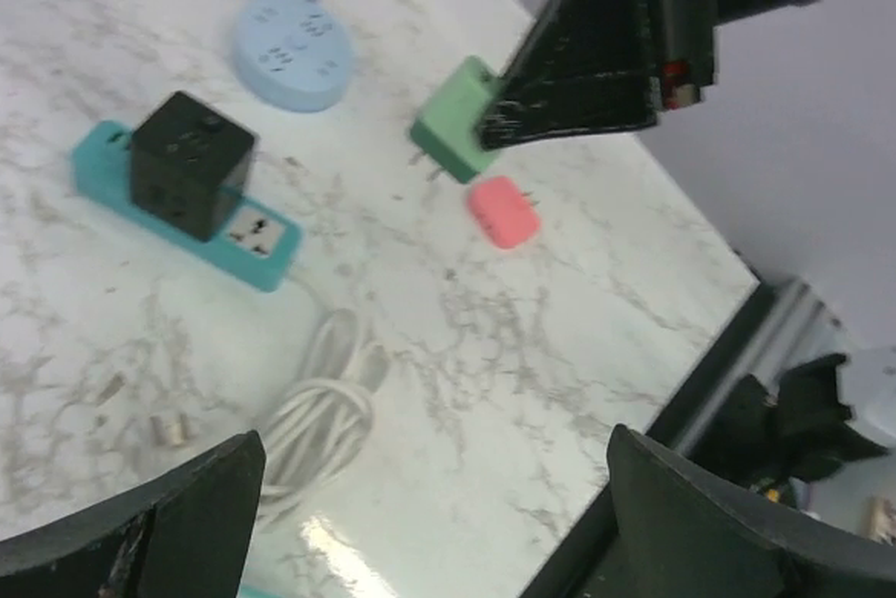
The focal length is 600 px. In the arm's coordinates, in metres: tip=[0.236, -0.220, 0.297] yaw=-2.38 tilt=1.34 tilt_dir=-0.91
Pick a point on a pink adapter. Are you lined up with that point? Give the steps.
Pink adapter: at (504, 213)
Going straight down, the gripper lands at: (271, 572)
Offset right in the picture ≈ 0.173 m
Offset up in the picture ≈ 0.325 m
Picture right, in the arm's axes = (cos(yaw), sin(yaw)) = (cos(-2.38), sin(-2.38)) = (-0.724, -0.690)
Picture up, in the arm's axes = (-sin(yaw), cos(yaw)) = (0.690, -0.724)
Move = offset right · picture right + offset up · picture up = 0.173 · (-0.724, -0.690) + 0.325 · (0.690, -0.724) = (0.099, -0.355) m
New position = tip + move = (0.236, -0.220) + (0.099, -0.355) = (0.335, -0.575) m
Length of the move = √(0.099² + (-0.355)²) = 0.369 m
Lined up (within 0.02 m)? 0.369 ≥ 0.02, so no
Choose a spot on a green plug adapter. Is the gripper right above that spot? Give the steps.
Green plug adapter: at (443, 134)
Going straight down, the gripper lands at: (271, 572)
Offset right in the picture ≈ 0.030 m
Offset up in the picture ≈ 0.180 m
Picture right, in the arm's axes = (cos(yaw), sin(yaw)) = (cos(-2.38), sin(-2.38)) = (-0.724, -0.690)
Picture up, in the arm's axes = (-sin(yaw), cos(yaw)) = (0.690, -0.724)
Move = offset right · picture right + offset up · picture up = 0.030 · (-0.724, -0.690) + 0.180 · (0.690, -0.724) = (0.102, -0.151) m
New position = tip + move = (0.236, -0.220) + (0.102, -0.151) = (0.338, -0.371) m
Length of the move = √(0.102² + (-0.151)²) = 0.182 m
Lined up (within 0.02 m)? 0.182 ≥ 0.02, so no
